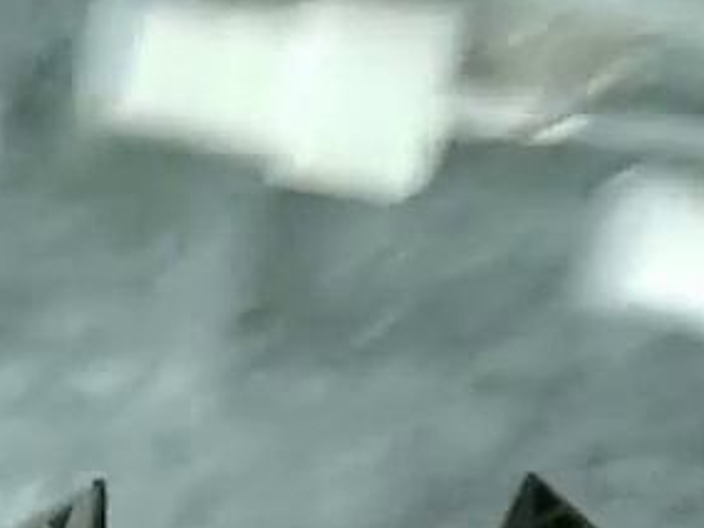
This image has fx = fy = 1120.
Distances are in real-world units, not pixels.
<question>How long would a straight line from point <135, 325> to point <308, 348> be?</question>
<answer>2.3 centimetres.</answer>
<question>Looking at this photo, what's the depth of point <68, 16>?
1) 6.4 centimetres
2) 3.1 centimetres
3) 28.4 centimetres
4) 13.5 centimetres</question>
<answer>4) 13.5 centimetres</answer>
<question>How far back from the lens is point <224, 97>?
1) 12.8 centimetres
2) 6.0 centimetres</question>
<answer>1) 12.8 centimetres</answer>
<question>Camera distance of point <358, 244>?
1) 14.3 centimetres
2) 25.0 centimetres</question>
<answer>1) 14.3 centimetres</answer>
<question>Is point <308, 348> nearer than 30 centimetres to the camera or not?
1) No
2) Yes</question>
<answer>2) Yes</answer>
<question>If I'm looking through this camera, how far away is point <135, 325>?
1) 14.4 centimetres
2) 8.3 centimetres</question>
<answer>1) 14.4 centimetres</answer>
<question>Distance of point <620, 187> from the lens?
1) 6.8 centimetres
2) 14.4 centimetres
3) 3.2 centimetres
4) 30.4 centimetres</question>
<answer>2) 14.4 centimetres</answer>
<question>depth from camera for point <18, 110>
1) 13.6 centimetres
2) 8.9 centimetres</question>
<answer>1) 13.6 centimetres</answer>
